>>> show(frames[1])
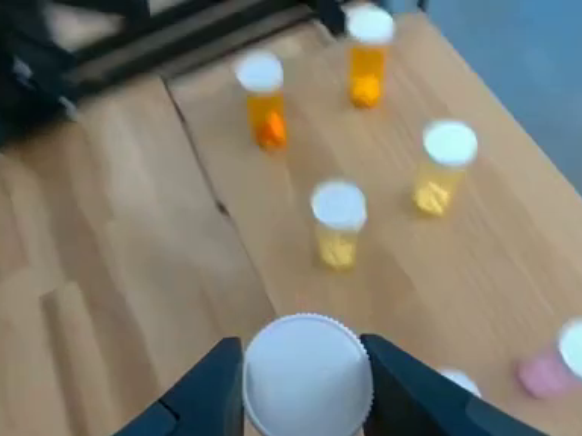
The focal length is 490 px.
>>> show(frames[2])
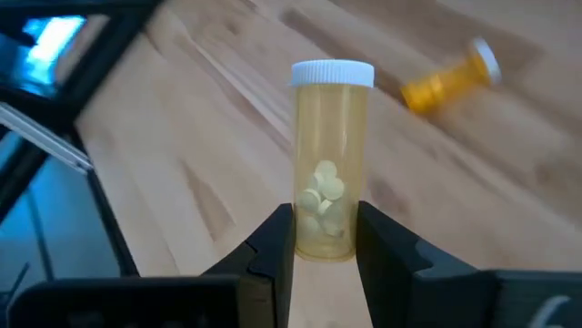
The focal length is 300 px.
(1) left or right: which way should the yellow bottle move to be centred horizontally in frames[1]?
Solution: left
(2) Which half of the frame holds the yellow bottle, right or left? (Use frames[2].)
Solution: right
